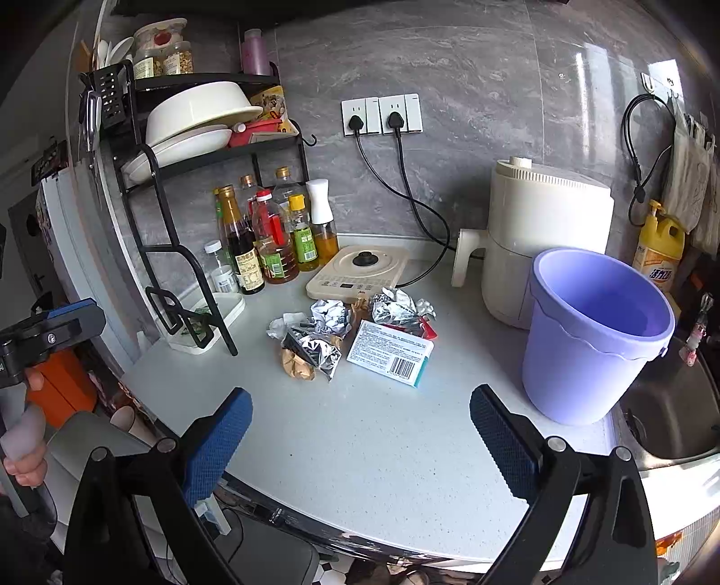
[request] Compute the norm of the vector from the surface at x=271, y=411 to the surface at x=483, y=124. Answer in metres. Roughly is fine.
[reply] 0.64
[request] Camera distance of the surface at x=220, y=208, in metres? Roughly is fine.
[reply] 0.52
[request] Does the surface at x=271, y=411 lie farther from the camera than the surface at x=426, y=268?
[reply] No
